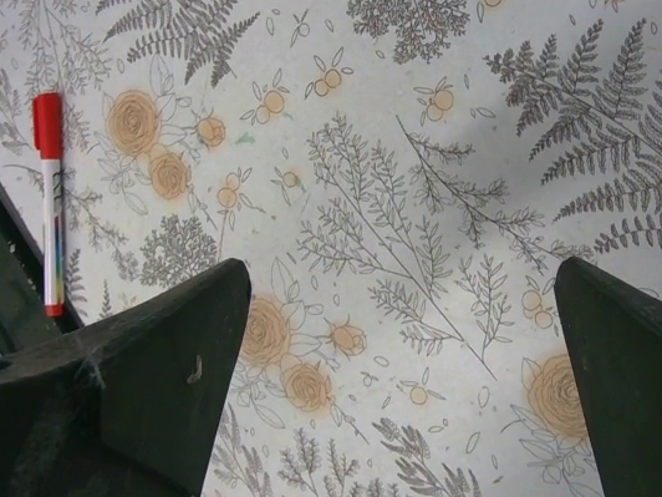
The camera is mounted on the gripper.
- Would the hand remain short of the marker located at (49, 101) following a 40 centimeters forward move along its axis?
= No.
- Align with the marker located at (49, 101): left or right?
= left
